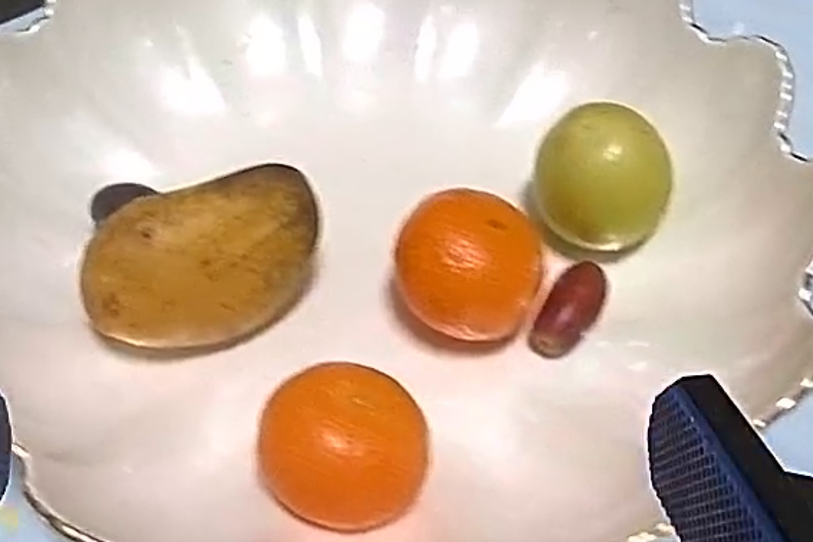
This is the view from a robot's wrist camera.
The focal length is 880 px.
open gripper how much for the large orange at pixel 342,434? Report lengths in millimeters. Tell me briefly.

43 millimetres or so.

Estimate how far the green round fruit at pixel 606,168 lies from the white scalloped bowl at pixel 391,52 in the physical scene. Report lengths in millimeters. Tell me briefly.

Estimated: 116 millimetres.

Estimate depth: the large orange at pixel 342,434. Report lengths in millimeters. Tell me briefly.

Somewhere near 209 millimetres.

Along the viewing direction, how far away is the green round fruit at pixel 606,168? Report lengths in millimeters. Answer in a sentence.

The green round fruit at pixel 606,168 sits about 268 millimetres away.

